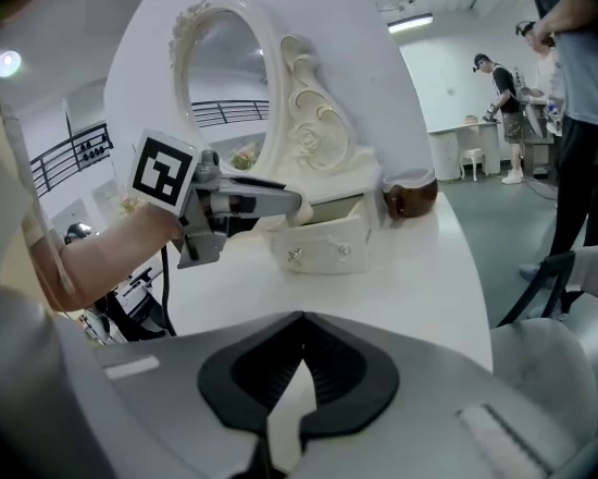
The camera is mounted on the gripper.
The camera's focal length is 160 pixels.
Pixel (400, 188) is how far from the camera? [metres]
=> The camera is 0.223 m from pixel (400, 188).
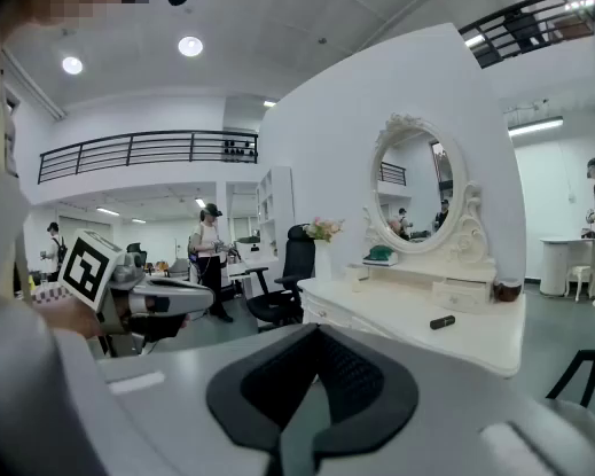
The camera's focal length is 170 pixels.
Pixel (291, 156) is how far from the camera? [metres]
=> The camera is 2.066 m from pixel (291, 156).
